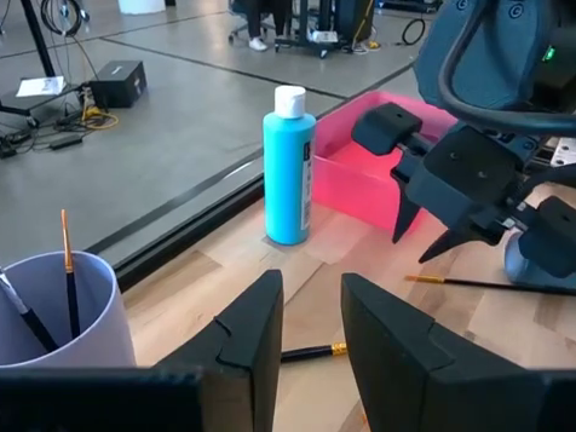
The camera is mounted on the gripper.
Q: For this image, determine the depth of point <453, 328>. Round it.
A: around 1 foot
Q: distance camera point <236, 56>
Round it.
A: around 13 feet
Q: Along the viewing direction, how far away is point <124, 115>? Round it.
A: around 9 feet
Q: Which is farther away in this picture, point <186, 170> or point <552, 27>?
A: point <186, 170>
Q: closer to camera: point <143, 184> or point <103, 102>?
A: point <143, 184>
